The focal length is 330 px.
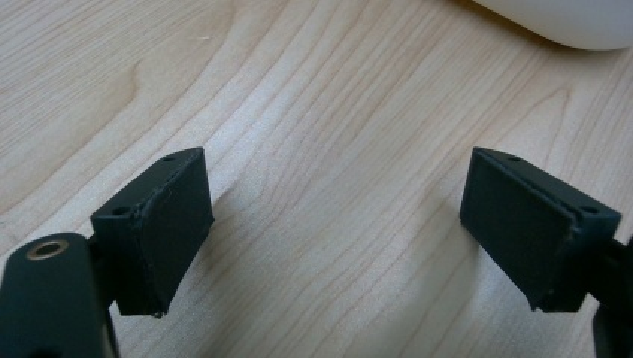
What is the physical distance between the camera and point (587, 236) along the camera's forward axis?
6.9 cm

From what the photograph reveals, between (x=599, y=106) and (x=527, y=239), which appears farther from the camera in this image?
(x=599, y=106)

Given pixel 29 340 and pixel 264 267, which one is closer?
pixel 29 340

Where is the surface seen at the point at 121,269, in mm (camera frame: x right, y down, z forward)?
(-42, 20, 70)

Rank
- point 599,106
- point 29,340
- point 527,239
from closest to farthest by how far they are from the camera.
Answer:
point 29,340
point 527,239
point 599,106

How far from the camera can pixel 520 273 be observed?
0.085 meters

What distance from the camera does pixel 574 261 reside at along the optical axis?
0.236 ft

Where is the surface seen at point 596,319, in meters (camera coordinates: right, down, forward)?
(0.063, 0.032, 0.072)

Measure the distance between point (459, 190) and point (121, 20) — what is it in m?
0.180

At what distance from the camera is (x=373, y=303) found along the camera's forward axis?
122 millimetres

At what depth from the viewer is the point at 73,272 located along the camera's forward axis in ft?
0.200

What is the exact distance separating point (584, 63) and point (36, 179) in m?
0.260

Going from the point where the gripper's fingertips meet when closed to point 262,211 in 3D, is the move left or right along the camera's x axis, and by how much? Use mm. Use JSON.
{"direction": "left", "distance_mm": 27}

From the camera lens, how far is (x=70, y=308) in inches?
2.11

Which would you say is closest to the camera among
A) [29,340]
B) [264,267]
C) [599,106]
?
[29,340]

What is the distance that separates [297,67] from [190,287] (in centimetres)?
10.7

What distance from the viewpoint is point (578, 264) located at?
0.072 meters

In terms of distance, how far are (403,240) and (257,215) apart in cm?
6.0

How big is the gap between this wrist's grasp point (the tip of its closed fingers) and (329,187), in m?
0.030

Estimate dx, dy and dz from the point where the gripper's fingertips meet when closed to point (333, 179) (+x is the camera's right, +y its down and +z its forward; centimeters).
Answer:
(0.2, 0.5, 3.0)

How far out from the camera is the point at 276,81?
15.2 cm

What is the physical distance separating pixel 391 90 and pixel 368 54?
0.075 feet

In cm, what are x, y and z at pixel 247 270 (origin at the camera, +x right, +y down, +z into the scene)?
(-2.7, 3.5, 12.5)

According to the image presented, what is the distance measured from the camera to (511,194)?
0.282ft

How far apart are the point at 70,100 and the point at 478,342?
197mm

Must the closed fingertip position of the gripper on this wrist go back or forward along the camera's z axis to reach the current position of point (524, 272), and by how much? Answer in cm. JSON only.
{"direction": "back", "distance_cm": 2.4}

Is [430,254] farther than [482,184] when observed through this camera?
Yes
